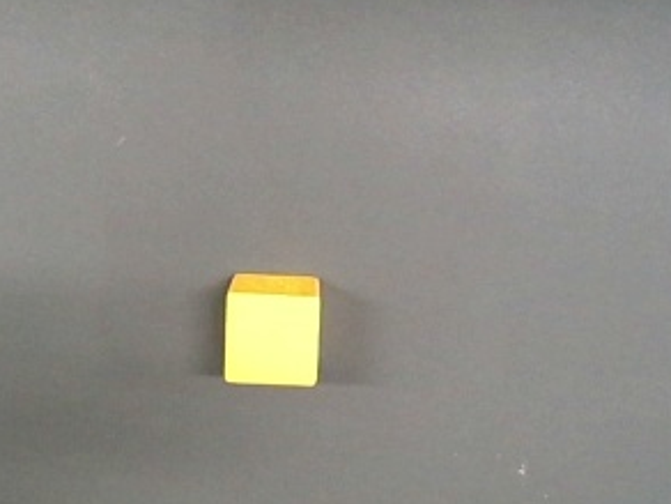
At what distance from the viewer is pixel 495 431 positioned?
21.49 inches

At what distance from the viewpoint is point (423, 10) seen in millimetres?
499

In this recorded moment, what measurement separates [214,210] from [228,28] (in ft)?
0.338

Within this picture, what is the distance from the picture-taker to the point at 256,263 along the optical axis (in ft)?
1.702

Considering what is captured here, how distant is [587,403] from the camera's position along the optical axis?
546mm

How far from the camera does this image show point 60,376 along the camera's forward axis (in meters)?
0.525

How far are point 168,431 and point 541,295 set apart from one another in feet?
0.775

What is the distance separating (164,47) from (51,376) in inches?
8.10

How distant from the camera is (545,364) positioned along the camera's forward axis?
0.540 m

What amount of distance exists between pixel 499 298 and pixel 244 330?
0.156 meters

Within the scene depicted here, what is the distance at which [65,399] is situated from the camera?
528mm

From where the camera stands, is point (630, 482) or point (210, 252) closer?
point (210, 252)

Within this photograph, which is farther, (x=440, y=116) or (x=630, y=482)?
(x=630, y=482)

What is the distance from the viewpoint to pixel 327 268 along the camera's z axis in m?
0.522

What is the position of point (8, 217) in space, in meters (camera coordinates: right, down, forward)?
(-0.191, -0.020, 0.506)

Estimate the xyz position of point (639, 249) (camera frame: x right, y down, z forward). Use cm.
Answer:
(17.7, -0.2, 53.0)

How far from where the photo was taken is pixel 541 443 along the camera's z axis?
0.549m

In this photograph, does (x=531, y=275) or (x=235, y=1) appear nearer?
(x=235, y=1)

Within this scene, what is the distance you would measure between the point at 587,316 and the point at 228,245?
0.215 meters

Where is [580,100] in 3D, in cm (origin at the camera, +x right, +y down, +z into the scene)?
(13.8, -8.6, 51.3)

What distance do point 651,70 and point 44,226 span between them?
35.9 centimetres
